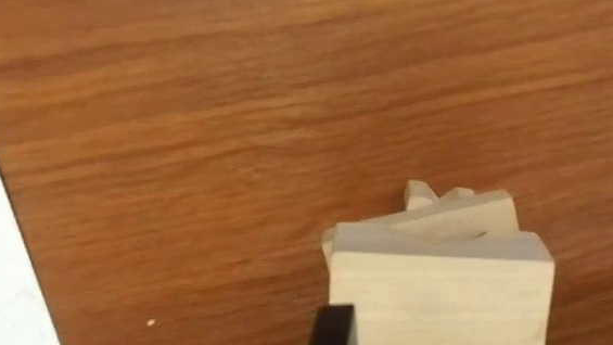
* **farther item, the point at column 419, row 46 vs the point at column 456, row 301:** point at column 419, row 46
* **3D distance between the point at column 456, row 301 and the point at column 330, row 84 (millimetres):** 96
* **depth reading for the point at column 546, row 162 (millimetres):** 267
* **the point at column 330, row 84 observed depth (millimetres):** 271
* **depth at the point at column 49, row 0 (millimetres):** 278
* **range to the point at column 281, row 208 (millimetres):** 281
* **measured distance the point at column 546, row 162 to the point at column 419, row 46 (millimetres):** 59
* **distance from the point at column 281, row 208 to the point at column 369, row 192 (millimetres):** 31
